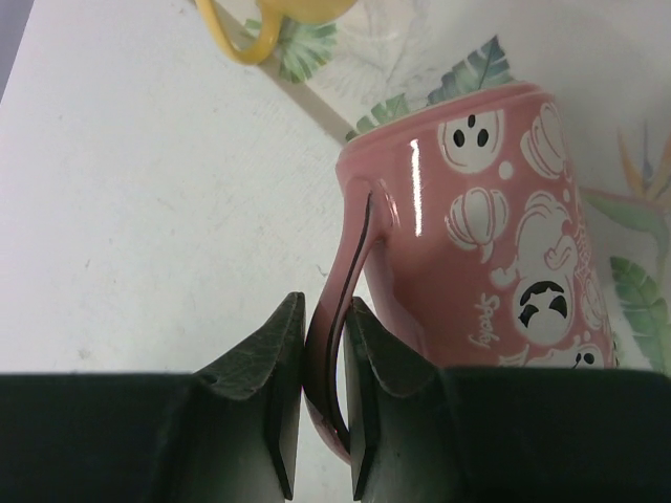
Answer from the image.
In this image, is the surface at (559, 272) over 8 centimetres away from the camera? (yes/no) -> Yes.
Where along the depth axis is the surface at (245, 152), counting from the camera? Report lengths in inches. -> The camera is 11.6 inches from the surface at (245, 152).
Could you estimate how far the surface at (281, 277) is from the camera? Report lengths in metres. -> The depth is 0.298 metres.
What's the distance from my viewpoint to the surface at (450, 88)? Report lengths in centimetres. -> About 22.0 centimetres from the camera.
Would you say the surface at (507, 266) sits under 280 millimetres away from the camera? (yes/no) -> Yes.
